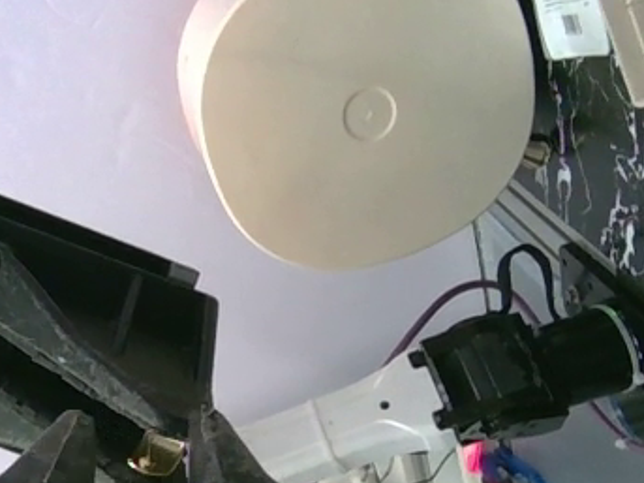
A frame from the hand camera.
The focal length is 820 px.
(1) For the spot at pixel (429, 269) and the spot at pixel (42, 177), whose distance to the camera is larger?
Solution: the spot at pixel (429, 269)
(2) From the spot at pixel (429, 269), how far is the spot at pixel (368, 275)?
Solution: 6.7 cm
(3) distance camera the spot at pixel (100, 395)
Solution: 17.5 cm
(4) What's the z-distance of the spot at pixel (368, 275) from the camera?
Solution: 90.8 cm
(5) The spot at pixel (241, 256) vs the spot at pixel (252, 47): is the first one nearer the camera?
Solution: no
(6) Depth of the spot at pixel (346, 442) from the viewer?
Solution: 57.8 cm
